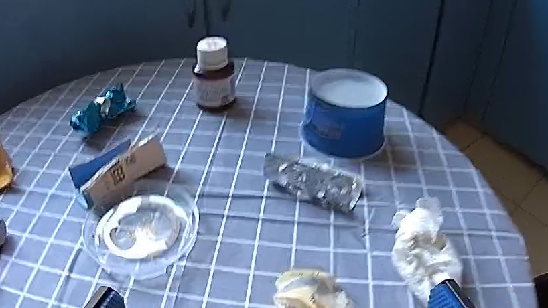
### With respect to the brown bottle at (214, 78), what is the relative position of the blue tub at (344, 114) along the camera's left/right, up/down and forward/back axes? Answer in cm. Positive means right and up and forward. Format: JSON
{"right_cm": 12.0, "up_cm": -4.5, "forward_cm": -5.4}

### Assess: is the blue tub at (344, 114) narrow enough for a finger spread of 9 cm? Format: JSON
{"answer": true}

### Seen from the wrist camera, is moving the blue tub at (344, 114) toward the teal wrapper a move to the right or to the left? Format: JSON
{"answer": "left"}

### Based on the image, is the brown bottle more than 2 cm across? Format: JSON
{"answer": true}

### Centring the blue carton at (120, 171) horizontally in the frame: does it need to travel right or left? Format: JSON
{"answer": "right"}

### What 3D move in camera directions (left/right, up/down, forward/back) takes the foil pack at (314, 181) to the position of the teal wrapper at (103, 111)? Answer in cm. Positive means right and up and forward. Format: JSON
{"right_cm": -20.5, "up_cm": 7.0, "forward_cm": 7.9}

